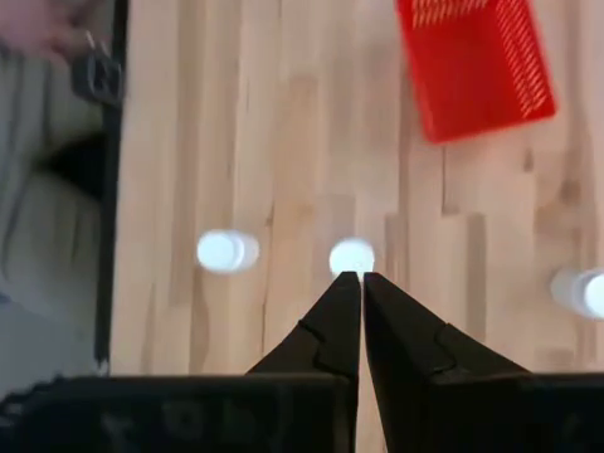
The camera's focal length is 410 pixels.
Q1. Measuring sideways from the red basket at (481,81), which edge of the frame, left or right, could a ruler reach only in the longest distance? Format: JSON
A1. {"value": "left"}

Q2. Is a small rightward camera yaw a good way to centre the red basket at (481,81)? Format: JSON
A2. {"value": "yes"}

